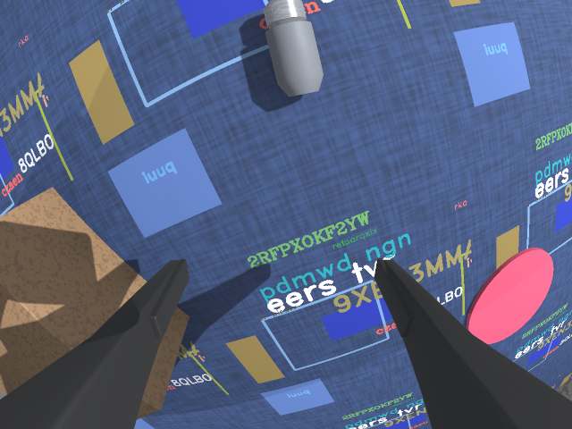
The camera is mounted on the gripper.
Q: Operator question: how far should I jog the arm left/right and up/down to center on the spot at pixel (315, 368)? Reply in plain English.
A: Go 2.5 centimeters to the right and 13.1 centimeters down.
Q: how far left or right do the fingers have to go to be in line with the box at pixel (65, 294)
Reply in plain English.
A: Best guess: 10.8 centimeters to the left.
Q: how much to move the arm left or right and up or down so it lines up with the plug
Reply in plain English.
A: 0.5 centimeters to the right and 8.3 centimeters up to line up with the plug.
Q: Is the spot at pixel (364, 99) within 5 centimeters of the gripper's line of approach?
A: no
